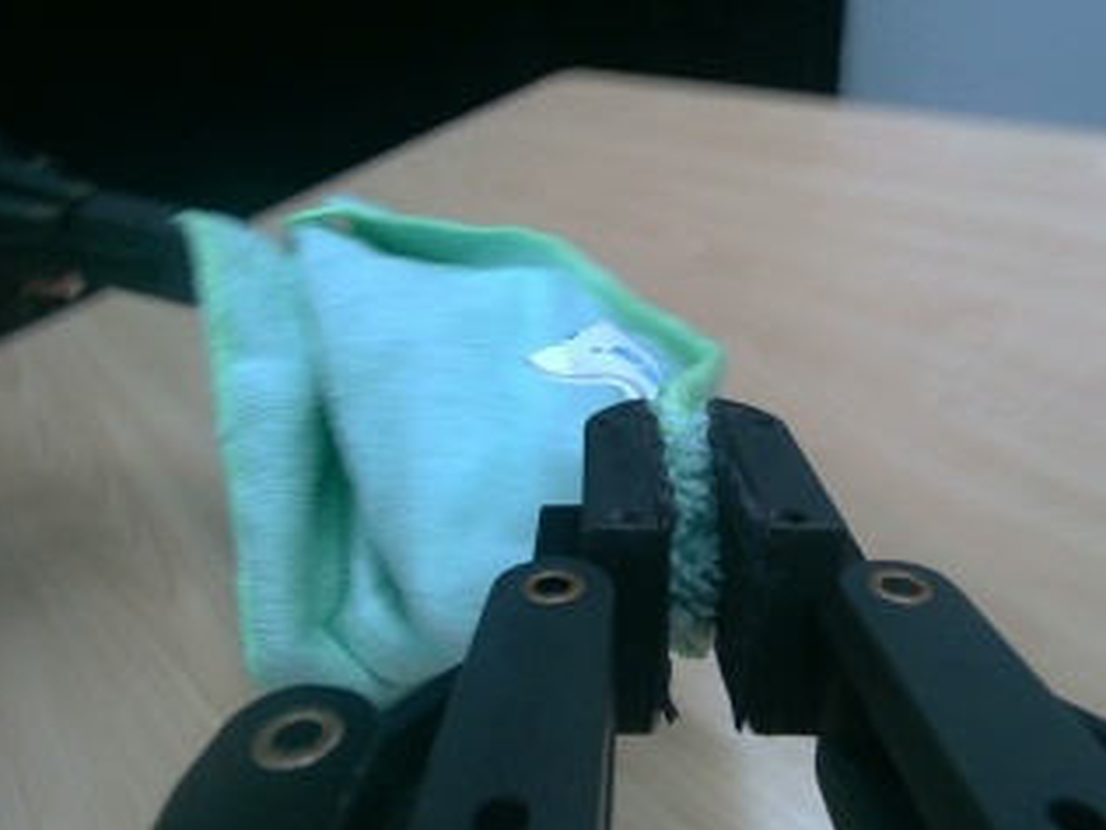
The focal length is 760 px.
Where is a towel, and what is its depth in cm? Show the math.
Location: (428, 341)
Edges: (224, 468), (712, 394)
Span in pixels = sqrt((712 - 224)**2 + (468 - 394)**2) = 494 px
Physical span ~ 11.1 cm
Distance = focal length * physical span / span in pixels = 760 * 11.1 / 494 = 17.1 cm
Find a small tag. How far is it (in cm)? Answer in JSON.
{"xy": [596, 358], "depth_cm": 16.7}
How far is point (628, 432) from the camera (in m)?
0.108
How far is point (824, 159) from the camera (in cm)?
47.1
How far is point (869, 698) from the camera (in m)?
0.066
